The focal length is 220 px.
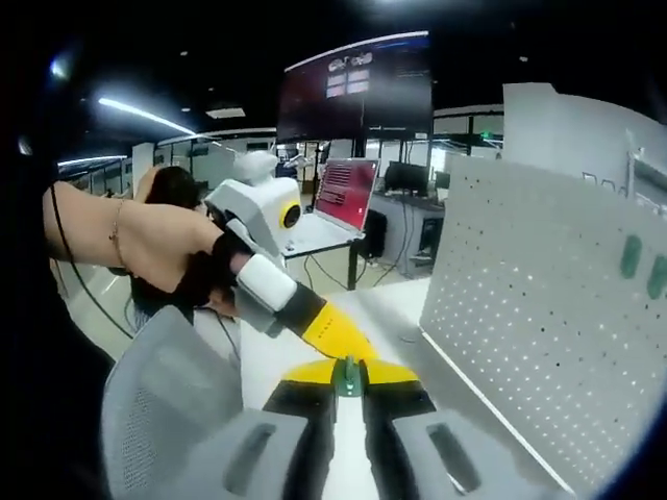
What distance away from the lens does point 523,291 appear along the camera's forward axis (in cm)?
22.5

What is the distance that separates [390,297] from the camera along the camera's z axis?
587 millimetres

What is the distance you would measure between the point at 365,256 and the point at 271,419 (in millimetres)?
2636

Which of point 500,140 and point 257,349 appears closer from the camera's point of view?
point 257,349

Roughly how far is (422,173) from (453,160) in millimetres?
2736

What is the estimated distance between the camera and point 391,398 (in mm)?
68

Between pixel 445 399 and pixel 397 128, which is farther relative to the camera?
pixel 397 128

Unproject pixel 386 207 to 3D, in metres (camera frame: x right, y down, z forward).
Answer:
(0.478, -0.581, 2.591)

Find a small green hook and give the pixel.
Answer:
(350, 373)

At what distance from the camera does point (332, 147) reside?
3754 mm

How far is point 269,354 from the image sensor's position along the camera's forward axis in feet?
1.219

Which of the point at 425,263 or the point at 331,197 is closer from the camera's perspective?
the point at 331,197

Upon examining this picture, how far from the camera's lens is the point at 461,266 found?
341mm

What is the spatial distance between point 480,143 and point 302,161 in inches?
141.64

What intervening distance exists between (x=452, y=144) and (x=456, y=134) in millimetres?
218

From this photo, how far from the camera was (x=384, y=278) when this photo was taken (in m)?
2.338

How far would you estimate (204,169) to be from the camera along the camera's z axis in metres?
4.688

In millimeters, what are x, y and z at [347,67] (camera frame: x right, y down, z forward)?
(3, -588, 499)
